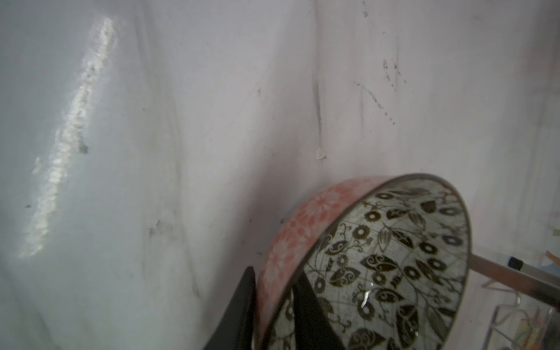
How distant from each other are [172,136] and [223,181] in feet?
0.10

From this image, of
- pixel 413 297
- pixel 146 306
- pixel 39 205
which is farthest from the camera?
pixel 413 297

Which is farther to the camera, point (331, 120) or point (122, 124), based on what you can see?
point (331, 120)

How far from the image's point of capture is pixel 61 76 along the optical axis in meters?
0.07

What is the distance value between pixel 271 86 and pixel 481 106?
222 millimetres

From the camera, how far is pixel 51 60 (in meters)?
0.07

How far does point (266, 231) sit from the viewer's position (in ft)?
0.39

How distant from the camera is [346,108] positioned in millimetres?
127

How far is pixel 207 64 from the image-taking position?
92 mm

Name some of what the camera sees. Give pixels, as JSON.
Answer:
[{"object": "pink-patterned bowl", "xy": [378, 257]}]

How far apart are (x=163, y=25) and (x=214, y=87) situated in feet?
0.10

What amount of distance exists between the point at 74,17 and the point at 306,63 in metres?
0.10

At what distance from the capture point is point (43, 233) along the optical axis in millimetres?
78

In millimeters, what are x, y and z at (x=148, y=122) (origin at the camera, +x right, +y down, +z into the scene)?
(-55, -18, 86)

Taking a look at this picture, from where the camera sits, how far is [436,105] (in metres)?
0.16

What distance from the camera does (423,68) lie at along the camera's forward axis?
15.1 centimetres

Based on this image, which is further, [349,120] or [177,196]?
[349,120]

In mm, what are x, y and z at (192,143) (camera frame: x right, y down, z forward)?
(-38, -10, 95)
